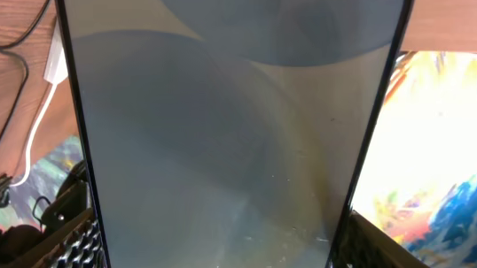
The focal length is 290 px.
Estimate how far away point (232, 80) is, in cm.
6.6
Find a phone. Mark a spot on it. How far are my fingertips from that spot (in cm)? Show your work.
Where the fingertips would meet: pixel (204, 223), depth ≈ 9.5 cm
Phone: pixel (230, 55), depth ≈ 6.4 cm
Forward = object depth - fingertip depth = 6.4 - 9.5 = -3.1 cm
Right of the fingertips ≈ 0.6 cm
Down from the fingertips ≈ -4.8 cm
Total distance = sqrt(forward^2 + right^2 + down^2) = sqrt((-3.1)^2 + 0.6^2 + (-4.8)^2) = 5.7 cm
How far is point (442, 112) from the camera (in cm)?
99.1
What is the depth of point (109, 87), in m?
0.068
